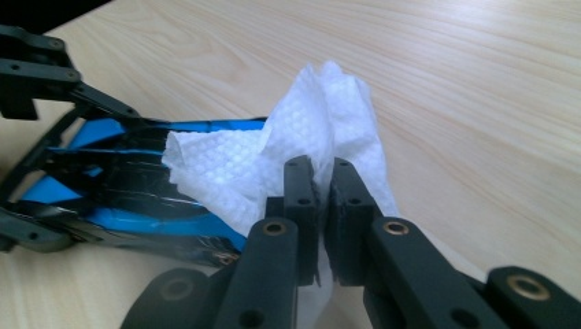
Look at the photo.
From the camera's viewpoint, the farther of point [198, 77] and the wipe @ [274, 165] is point [198, 77].
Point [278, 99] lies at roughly 186 mm from the camera.
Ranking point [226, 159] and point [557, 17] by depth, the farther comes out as point [557, 17].
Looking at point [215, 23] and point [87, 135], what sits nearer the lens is point [87, 135].
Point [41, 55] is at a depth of 169 mm.
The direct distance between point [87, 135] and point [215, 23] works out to 167 mm.
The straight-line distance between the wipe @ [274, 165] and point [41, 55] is 164 mm.
